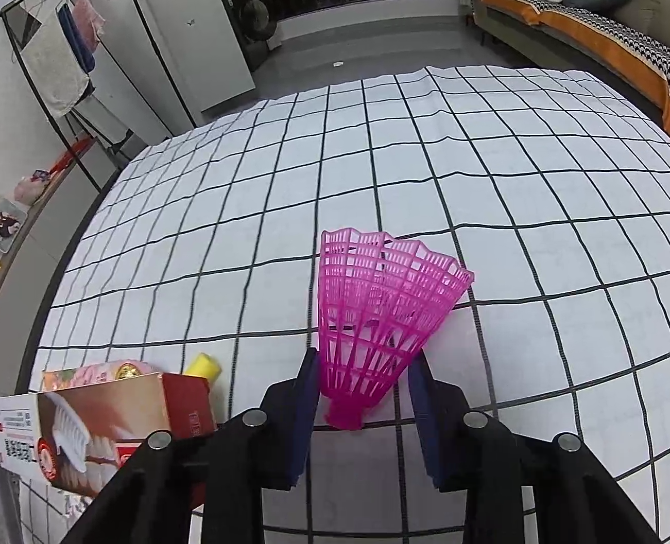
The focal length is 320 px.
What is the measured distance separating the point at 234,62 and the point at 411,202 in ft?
5.522

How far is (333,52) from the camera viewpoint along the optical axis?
196.4 centimetres

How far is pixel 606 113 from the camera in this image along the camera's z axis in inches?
7.88

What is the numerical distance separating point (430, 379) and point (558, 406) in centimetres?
6.4

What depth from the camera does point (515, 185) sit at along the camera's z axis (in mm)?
172

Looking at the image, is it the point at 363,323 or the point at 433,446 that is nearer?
the point at 433,446

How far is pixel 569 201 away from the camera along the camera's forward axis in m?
0.154

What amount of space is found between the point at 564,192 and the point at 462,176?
0.229 feet

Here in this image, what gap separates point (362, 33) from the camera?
7.341 feet

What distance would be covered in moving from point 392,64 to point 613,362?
1.931 m

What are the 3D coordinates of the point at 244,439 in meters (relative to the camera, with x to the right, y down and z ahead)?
(-0.023, 0.041, 0.068)

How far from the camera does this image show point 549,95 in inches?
9.19

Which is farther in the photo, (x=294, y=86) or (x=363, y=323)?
(x=294, y=86)

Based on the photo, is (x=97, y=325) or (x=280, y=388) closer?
(x=280, y=388)

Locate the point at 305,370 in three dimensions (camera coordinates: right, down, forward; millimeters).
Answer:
(-10, 32, 101)

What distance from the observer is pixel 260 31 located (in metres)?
2.024

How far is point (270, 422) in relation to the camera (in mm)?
77

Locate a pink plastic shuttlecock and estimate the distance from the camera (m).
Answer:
(380, 327), 0.103 m
